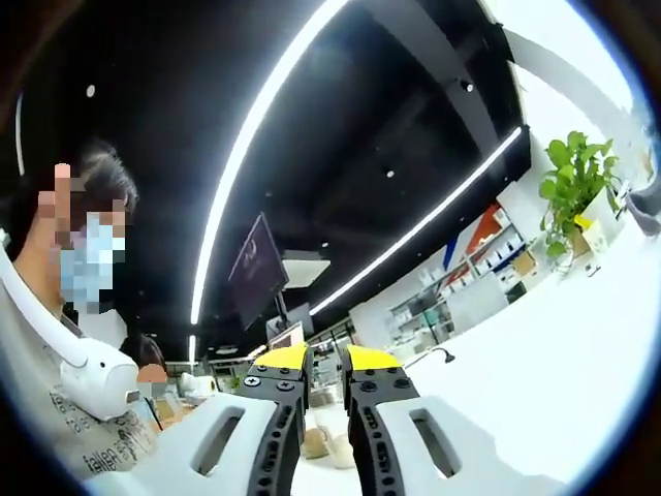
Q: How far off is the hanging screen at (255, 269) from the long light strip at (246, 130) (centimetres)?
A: 118 centimetres
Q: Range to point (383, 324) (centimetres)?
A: 516 centimetres
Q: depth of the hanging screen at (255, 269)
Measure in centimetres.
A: 101 centimetres
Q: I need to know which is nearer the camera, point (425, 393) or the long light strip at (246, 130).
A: point (425, 393)
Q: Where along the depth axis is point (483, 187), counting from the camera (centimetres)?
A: 382 centimetres
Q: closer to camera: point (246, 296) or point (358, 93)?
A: point (246, 296)
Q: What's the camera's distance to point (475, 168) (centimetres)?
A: 321 centimetres
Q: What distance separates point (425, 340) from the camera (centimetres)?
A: 369 centimetres
